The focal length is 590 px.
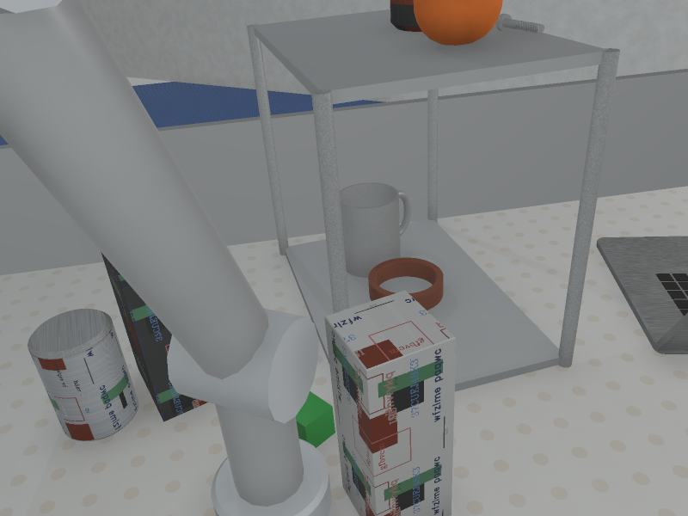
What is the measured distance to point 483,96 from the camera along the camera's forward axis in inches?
38.60

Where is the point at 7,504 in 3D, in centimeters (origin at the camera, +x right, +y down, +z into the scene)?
(-29.3, 21.4, 51.5)

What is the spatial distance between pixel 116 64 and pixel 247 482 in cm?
31.8

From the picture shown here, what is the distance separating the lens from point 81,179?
9.63 inches

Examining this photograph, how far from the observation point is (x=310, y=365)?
423mm

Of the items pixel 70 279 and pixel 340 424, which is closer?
pixel 340 424

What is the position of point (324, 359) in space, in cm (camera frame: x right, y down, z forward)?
(-2.1, 11.2, 65.4)

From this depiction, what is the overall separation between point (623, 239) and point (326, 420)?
1.673 feet

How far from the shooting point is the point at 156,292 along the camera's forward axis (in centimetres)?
30.7

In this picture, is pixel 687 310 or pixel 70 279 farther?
pixel 70 279

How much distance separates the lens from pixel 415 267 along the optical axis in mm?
760

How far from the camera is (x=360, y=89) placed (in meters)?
0.423

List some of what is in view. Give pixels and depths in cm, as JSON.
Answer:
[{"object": "bolt", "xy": [509, 23], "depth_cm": 54.9}, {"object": "box", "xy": [393, 406], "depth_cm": 38.8}, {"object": "can", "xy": [84, 373], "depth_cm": 53.2}]

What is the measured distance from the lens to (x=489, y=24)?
495mm

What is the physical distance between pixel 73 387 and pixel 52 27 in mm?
408

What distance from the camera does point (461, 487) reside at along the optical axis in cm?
49.7

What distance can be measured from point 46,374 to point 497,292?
49.8cm

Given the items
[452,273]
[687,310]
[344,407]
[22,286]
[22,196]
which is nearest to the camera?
[344,407]
